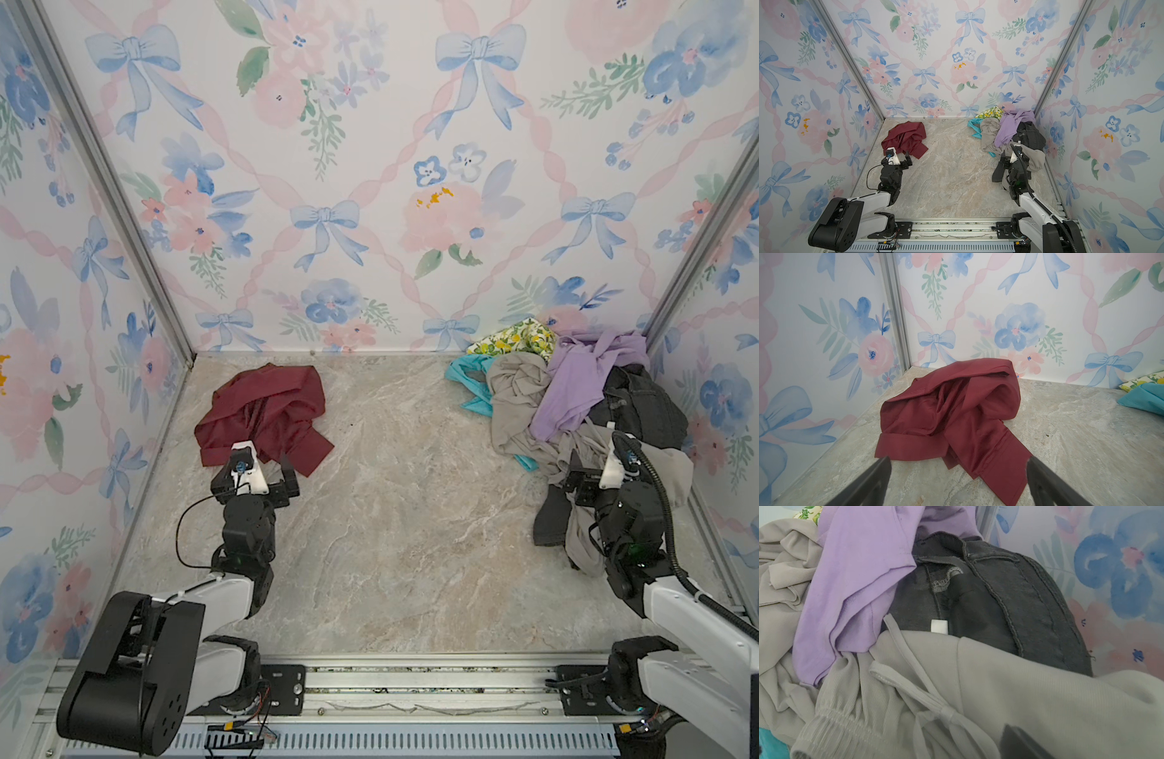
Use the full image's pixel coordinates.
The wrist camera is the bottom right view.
From the camera, how far is the drawstring at [946, 713]? Around 17.8 cm.
What's the distance from my viewpoint to pixel [1032, 690]? Pixel [1032, 690] sits about 17.8 cm away.
Out of pixel [966, 664] and pixel [966, 537], which is closer in? Should be pixel [966, 664].
